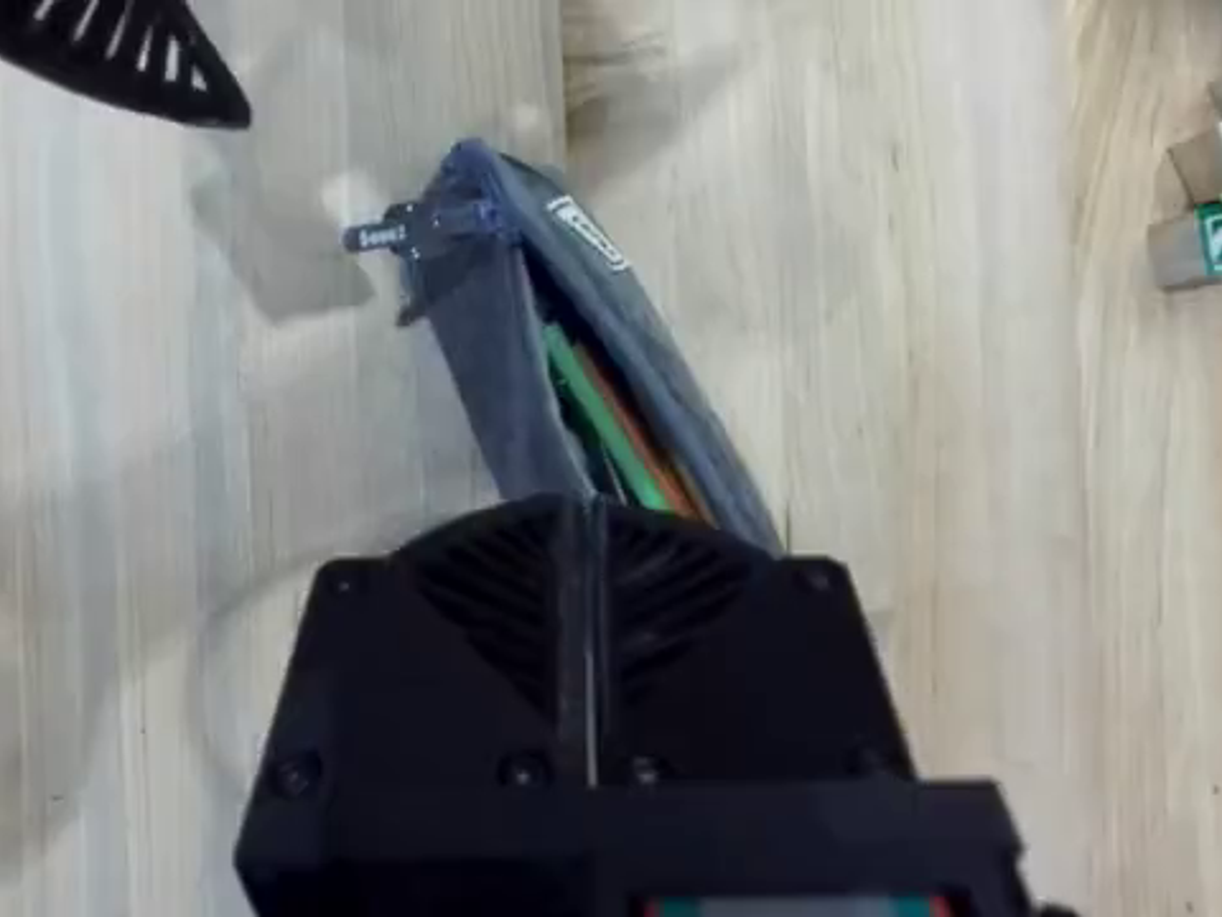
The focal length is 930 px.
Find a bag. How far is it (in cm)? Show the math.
Position in the image: (571, 373)
Edge pixels: (478, 436), (661, 321)
Span in pixels = sqrt((661 - 478)^2 + (436 - 321)^2) = 216 px
True span ≈ 8.4 cm
Distance = focal length * true span / span in pixels = 930 * 8.4 / 216 = 36.2 cm
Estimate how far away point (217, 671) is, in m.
0.385
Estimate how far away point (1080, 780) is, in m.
0.416
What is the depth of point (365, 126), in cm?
39.3
